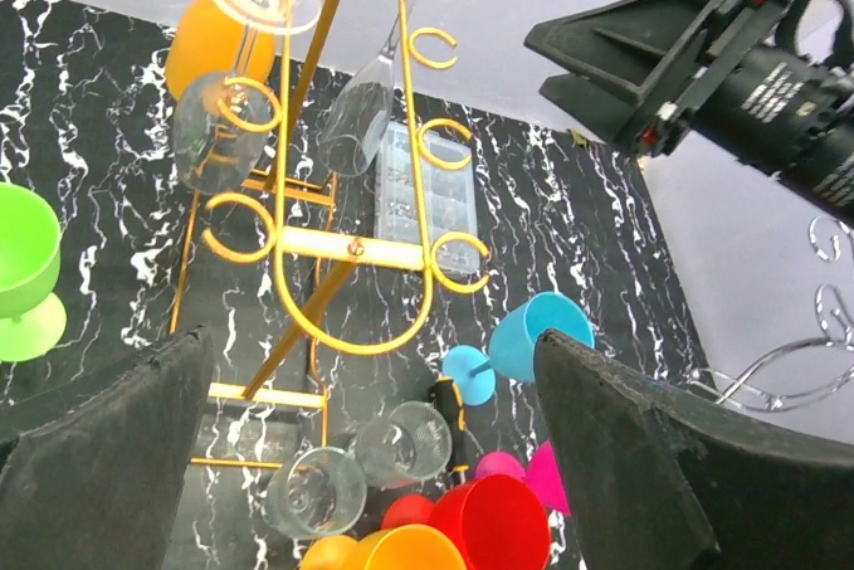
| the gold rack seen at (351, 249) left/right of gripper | left |
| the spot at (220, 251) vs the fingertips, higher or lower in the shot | higher |
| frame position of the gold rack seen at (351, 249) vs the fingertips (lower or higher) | higher |
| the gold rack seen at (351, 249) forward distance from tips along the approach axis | 97 millimeters |
